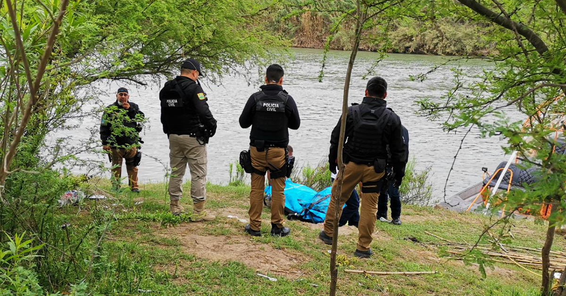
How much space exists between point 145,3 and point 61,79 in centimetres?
261

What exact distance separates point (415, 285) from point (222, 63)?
4.49 meters

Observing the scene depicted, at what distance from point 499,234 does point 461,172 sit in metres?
12.5

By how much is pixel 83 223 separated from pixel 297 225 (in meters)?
2.71

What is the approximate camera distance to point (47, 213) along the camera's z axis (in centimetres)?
373

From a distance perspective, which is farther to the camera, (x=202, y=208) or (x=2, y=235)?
(x=202, y=208)

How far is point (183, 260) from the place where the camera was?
464cm

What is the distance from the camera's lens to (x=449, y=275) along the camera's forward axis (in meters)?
5.14

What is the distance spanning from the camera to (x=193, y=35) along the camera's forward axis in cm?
651

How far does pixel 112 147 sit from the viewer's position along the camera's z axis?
7246mm

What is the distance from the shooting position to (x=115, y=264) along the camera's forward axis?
12.7ft

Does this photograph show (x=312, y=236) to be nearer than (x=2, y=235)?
No

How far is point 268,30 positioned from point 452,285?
4701 millimetres

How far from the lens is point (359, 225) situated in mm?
5297

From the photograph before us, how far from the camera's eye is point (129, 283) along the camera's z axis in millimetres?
3549

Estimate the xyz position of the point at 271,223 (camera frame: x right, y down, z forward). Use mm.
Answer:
(-127, 864, 5738)

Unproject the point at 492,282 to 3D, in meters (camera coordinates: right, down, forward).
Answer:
(2.13, 1.37, 5.12)

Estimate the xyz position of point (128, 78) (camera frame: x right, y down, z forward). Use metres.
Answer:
(-2.28, -1.02, 7.40)

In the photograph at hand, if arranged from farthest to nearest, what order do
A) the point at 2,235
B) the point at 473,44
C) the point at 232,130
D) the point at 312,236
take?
the point at 232,130, the point at 312,236, the point at 473,44, the point at 2,235

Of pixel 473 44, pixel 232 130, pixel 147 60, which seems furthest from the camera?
pixel 232 130

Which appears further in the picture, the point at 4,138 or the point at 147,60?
the point at 147,60

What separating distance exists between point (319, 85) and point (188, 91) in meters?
18.7

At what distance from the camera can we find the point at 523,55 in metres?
3.55
